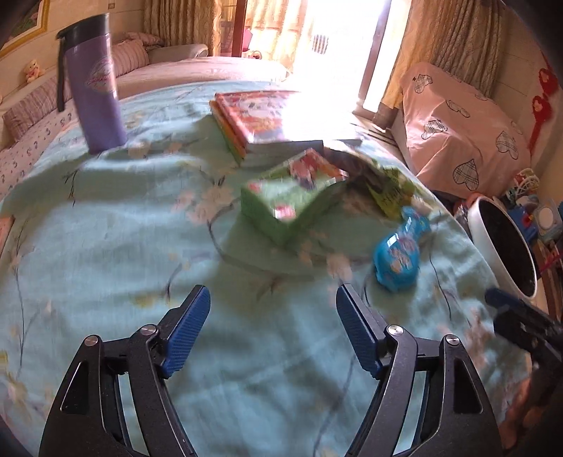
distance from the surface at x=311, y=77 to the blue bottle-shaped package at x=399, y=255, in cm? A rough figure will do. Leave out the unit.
345
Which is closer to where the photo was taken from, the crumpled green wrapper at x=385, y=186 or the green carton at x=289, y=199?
green carton
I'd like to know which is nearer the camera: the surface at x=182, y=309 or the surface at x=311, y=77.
surface at x=182, y=309
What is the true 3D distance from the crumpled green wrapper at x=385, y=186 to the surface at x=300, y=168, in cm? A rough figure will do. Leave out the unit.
10
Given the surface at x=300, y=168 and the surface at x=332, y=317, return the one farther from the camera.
surface at x=300, y=168
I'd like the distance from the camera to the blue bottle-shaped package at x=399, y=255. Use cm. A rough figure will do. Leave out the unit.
15
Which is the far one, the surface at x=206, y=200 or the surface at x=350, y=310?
surface at x=206, y=200
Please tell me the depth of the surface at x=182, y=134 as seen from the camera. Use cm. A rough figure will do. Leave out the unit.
25
